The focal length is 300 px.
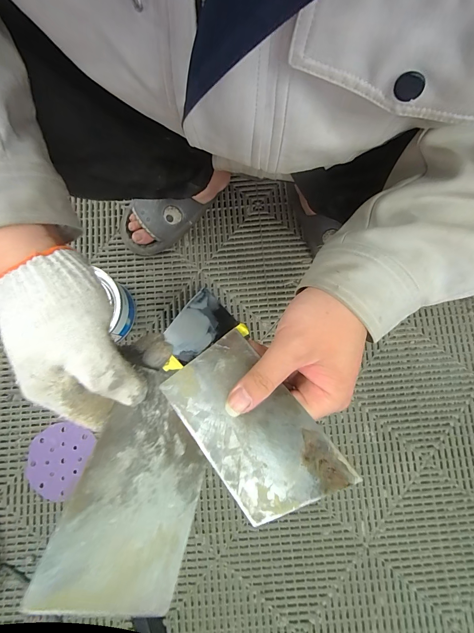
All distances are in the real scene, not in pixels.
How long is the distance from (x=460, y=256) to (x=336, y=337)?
10.4 cm

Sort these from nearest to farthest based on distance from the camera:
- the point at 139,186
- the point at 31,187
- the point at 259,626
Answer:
the point at 31,187
the point at 139,186
the point at 259,626

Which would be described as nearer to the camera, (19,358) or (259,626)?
(19,358)

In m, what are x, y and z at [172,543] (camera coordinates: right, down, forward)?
(-0.039, 0.136, 0.182)

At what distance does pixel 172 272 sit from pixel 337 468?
1.786ft

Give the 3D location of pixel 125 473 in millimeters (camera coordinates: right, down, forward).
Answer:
(-71, 101, 194)

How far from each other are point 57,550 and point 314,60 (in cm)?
28.9

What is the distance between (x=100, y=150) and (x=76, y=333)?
0.257 m

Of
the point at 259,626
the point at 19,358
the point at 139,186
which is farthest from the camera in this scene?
the point at 259,626

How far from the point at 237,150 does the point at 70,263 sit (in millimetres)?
143

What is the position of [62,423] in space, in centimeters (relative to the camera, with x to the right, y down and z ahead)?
(-34.5, 21.2, 59.8)

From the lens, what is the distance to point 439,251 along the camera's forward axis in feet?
0.699

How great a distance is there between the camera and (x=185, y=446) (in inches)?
8.34

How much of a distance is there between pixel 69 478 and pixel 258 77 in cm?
68.1

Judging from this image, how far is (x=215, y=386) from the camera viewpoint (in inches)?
9.03

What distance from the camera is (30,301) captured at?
6.99 inches

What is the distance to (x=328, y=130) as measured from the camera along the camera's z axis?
20.5cm

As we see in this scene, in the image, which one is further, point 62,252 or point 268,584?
point 268,584

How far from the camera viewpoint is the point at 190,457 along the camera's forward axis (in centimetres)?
20.9

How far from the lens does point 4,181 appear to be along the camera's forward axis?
194 mm

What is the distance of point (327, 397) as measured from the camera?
0.706 feet

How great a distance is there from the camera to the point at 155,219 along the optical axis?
1.998 feet

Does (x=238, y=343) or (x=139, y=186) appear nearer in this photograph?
(x=238, y=343)
